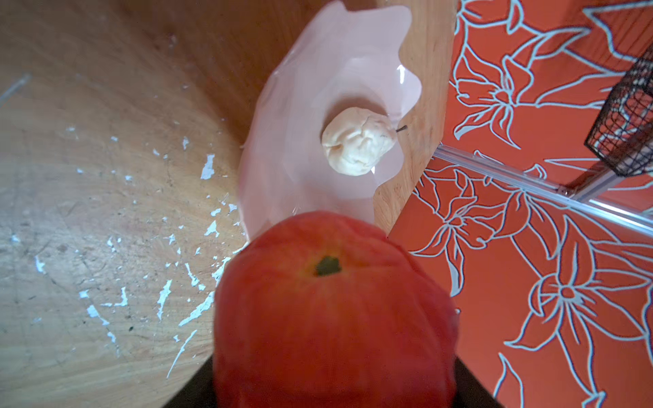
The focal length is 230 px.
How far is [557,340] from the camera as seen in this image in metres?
0.571

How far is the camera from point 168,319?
0.204m

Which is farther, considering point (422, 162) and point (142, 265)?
point (422, 162)

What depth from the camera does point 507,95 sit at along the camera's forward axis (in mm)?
528

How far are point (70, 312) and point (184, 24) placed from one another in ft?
0.594

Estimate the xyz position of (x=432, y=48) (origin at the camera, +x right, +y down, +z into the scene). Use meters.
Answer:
(0.185, -0.254, 0.422)

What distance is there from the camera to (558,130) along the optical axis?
52.5 cm

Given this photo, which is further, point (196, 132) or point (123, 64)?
point (196, 132)

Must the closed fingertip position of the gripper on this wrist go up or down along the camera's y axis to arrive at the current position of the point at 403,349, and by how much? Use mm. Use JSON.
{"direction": "up", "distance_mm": 17}

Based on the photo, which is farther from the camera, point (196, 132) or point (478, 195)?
point (478, 195)

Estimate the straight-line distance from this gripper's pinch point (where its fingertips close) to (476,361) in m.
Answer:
0.742

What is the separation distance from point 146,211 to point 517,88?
2.217 feet

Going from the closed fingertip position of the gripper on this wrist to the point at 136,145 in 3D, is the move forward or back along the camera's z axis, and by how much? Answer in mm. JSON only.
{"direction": "forward", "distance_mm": 44}

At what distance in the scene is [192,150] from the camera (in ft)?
0.537

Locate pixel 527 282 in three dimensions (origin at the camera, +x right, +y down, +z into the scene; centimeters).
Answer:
(53.9, 22.2, 63.2)

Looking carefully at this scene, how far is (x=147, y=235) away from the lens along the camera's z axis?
6.40 inches

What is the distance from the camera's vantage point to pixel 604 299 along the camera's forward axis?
568mm

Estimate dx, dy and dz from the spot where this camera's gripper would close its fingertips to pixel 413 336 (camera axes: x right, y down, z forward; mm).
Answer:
(21, -18, -38)

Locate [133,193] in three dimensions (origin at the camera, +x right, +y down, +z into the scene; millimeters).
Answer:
(-127, -1, 146)

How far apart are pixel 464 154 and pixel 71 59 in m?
0.892

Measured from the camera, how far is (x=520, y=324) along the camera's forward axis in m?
0.607

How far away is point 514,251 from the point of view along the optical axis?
26.22 inches

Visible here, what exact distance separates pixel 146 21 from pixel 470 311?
32.54 inches

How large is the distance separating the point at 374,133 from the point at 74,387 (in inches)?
11.89

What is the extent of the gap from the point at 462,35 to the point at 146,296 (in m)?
0.637

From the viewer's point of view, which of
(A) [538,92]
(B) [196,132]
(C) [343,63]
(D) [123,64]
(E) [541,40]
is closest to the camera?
(D) [123,64]

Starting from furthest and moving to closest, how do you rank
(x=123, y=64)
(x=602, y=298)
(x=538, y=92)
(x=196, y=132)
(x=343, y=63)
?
(x=602, y=298), (x=538, y=92), (x=343, y=63), (x=196, y=132), (x=123, y=64)
